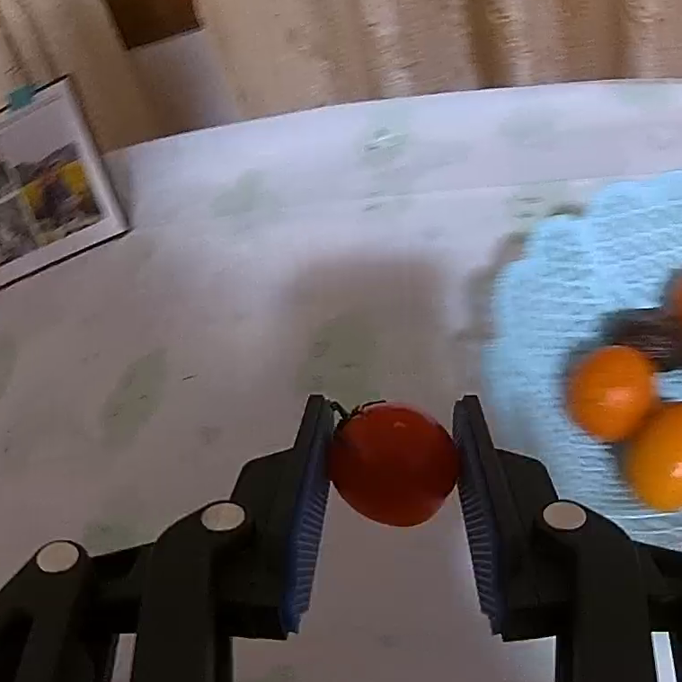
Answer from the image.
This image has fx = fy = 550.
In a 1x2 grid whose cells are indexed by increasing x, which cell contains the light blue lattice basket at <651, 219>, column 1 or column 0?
column 1
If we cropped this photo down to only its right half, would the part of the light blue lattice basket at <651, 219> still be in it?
yes
